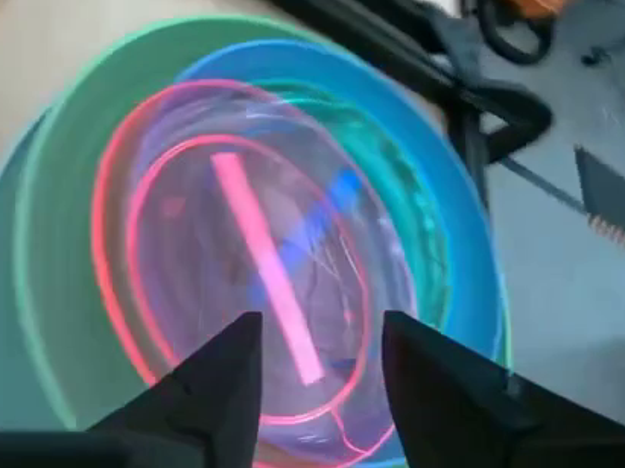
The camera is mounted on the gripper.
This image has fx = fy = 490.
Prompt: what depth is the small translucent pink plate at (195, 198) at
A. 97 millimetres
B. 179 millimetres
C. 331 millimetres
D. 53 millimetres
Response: B

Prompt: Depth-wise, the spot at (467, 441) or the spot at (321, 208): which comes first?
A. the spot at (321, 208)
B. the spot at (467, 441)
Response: B

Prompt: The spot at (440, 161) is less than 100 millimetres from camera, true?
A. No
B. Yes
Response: A

